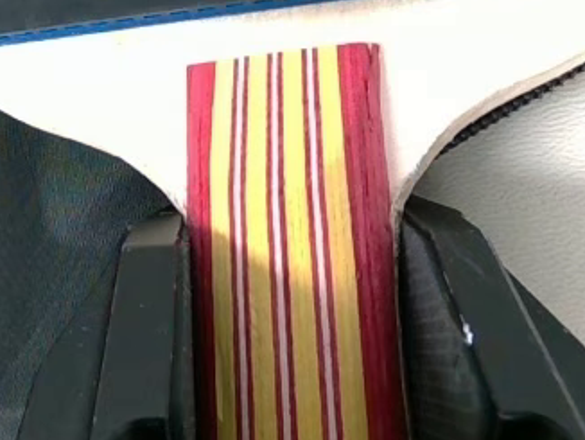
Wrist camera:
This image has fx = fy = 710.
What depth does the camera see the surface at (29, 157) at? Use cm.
11.7
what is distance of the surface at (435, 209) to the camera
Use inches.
3.4
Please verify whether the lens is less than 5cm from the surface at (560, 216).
No
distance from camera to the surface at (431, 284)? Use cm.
7.2
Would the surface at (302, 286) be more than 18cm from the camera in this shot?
No
